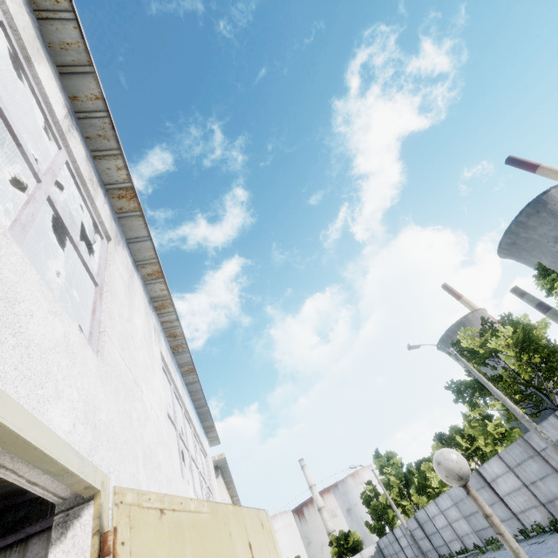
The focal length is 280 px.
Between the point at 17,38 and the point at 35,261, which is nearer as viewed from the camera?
the point at 17,38

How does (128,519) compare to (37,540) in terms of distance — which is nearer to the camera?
(128,519)

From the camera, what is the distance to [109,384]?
2.34m

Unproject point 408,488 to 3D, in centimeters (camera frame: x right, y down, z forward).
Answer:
(1568, 2539, 3378)

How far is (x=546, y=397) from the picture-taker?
18.5 meters

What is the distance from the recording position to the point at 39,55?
2.82 meters

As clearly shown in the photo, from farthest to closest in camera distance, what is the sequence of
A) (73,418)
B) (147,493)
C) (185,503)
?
(185,503)
(147,493)
(73,418)

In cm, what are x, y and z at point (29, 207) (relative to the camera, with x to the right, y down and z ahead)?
(-172, -49, 192)

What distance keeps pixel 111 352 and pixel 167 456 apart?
200 centimetres

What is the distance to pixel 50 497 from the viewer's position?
1558mm

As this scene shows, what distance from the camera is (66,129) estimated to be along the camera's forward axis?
3.07 m

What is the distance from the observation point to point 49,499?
1564 millimetres

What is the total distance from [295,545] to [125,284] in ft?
277

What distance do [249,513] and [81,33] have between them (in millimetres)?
5765

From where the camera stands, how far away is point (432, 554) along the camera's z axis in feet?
91.9

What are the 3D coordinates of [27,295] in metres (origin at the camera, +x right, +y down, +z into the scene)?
(-1.37, 0.09, 1.52)

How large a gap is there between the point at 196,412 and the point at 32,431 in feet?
28.8

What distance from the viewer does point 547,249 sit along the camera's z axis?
75.4 meters

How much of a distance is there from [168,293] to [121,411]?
11.7ft

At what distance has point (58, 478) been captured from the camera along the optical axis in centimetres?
143

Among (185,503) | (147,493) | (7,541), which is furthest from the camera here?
(7,541)

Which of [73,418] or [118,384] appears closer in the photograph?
[73,418]

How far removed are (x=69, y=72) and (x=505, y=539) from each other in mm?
6561
